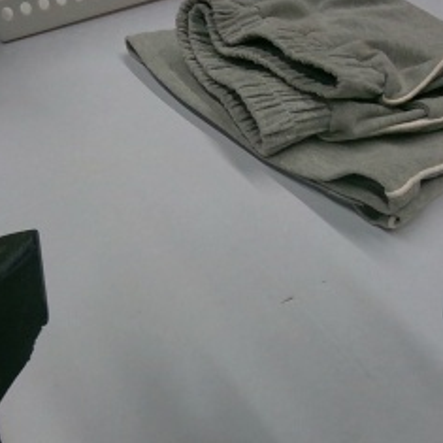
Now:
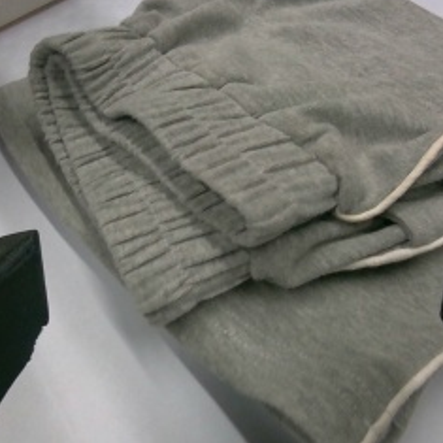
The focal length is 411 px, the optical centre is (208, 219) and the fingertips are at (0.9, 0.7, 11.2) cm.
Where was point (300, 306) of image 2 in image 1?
[357, 152]
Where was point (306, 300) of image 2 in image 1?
[360, 151]
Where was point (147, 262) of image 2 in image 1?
[268, 107]
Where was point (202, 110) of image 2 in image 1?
[299, 38]
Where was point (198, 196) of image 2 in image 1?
[299, 78]
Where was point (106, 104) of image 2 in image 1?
[230, 36]
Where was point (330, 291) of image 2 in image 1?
[376, 147]
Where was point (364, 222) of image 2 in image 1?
[398, 106]
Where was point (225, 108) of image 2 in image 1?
[312, 42]
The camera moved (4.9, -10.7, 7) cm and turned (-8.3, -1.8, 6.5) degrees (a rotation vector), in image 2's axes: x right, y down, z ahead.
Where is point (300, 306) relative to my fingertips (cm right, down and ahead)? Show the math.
Same point in image 1: (357, 152)
Lens distortion: small
Corrected for the turn = (357, 152) rotated by (8.3, 1.8, -6.5) degrees = (365, 69)
Parallax in y = 69 - 306 = -237 px
Pixels from centre = 69 - 219 = -150 px
Depth = (focal length * move down - pixels from centre * move ahead) / parallax = (411 * (-10.7) - (-150) * 7) / (-237) = (-4397.7 - (-1050)) / (-237) = -3347.7 / (-237) = 14.1 cm
Right of the camera = (x - centre x) * depth / focal length = (300 - 208) * 14.1 / 411 = 3.2 cm
Down from the camera = (y - centre y) * depth / focal length = (306 - 219) * 14.1 / 411 = 3.0 cm
Offset = (right, down, depth) - fingertips = (3.2, 3.0, 14.1) - (0.9, 0.7, 11.2) = (2.3, 2.3, 2.9) cm
Between the fingers? no
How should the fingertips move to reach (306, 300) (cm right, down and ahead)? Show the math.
Same point in image 1: (360, 151)
Lens distortion: small
Corrected for the turn = (360, 151) rotated by (8.3, 1.8, -6.5) degrees = (368, 68)
Parallax in y = 68 - 300 = -232 px
Pixels from centre = 68 - 219 = -151 px
Depth = (focal length * move down - pixels from centre * move ahead) / parallax = (411 * (-10.7) - (-151) * 7) / (-232) = (-4397.7 - (-1057)) / (-232) = -3340.7 / (-232) = 14.4 cm
Right of the camera = (x - centre x) * depth / focal length = (306 - 208) * 14.4 / 411 = 3.4 cm
Down from the camera = (y - centre y) * depth / focal length = (300 - 219) * 14.4 / 411 = 2.8 cm
Offset = (right, down, depth) - fingertips = (3.4, 2.8, 14.4) - (0.9, 0.7, 11.2) = (2.5, 2.1, 3.2) cm
Between the fingers? no
